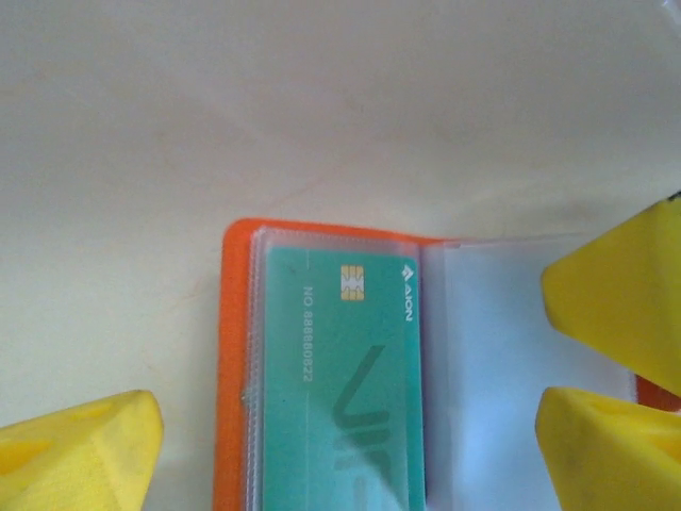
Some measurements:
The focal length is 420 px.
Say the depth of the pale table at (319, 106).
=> Maybe 16.1 cm.
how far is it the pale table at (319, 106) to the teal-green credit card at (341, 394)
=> It's about 10.5 cm.
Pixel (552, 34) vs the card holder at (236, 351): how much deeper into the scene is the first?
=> Approximately 7.6 cm.
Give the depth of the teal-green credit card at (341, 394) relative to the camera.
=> The teal-green credit card at (341, 394) sits about 12.4 cm away.
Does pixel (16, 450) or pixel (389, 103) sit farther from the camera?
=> Pixel (389, 103) is further away.
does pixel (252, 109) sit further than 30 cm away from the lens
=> No
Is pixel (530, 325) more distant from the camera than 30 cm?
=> No
